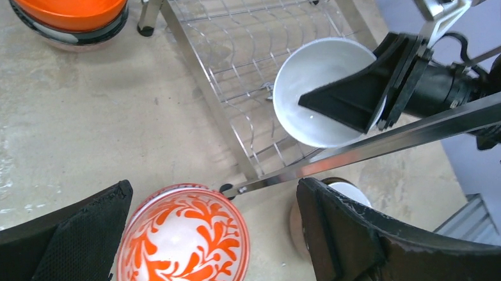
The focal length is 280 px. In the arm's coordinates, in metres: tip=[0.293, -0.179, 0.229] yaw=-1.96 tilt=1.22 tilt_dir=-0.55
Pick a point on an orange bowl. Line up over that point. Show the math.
Orange bowl: pixel (76, 6)
Spot straight below the gripper: (171, 205)
Offset right in the picture ≈ -0.114 m
Offset up in the picture ≈ 0.201 m
Picture right, in the arm's axes = (cos(yaw), sin(yaw)) = (cos(-1.96), sin(-1.96)) = (-0.379, -0.925)
Picture up, in the arm's axes = (-sin(yaw), cos(yaw)) = (0.925, -0.379)
Move = offset right × picture right + offset up × picture up = -0.114 × (-0.379, -0.925) + 0.201 × (0.925, -0.379) = (0.229, 0.029) m
Target = tip + move = (0.293, -0.179) + (0.229, 0.029) = (0.522, -0.150) m
Length of the move = √(0.229² + 0.029²) = 0.231 m
Lined up before the move (within 0.02 m)? 0.231 ≥ 0.02, so no
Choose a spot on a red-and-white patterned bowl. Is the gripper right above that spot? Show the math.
Red-and-white patterned bowl: pixel (185, 249)
Spot straight below the gripper: (171, 205)
Offset right in the picture ≈ 0.025 m
Offset up in the picture ≈ -0.038 m
Picture right, in the arm's axes = (cos(yaw), sin(yaw)) = (cos(-1.96), sin(-1.96)) = (-0.379, -0.925)
Picture up, in the arm's axes = (-sin(yaw), cos(yaw)) = (0.925, -0.379)
Move = offset right × picture right + offset up × picture up = 0.025 × (-0.379, -0.925) + (-0.038) × (0.925, -0.379) = (-0.045, -0.009) m
Target = tip + move = (0.293, -0.179) + (-0.045, -0.009) = (0.248, -0.188) m
Length of the move = √((-0.045)² + (-0.009)²) = 0.046 m
Lined up (within 0.02 m)? 0.046 ≥ 0.02, so no
